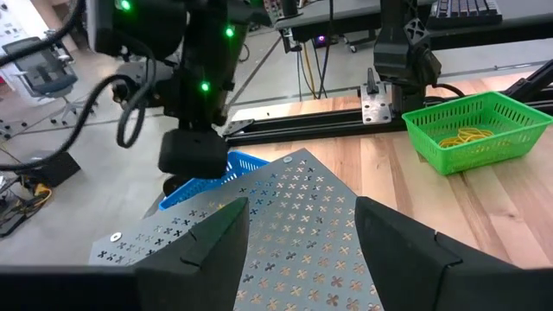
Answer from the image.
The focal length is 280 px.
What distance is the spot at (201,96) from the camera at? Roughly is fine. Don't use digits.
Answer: twenty-six centimetres
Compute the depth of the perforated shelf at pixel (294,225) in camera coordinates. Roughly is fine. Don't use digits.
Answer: twenty centimetres
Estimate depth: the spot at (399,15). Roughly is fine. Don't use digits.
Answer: forty centimetres
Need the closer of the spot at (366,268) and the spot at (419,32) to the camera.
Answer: the spot at (366,268)
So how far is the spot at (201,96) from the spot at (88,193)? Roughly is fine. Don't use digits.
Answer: two hundred sixty-five centimetres
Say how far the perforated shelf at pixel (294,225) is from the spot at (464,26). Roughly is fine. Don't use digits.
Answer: seventy-seven centimetres
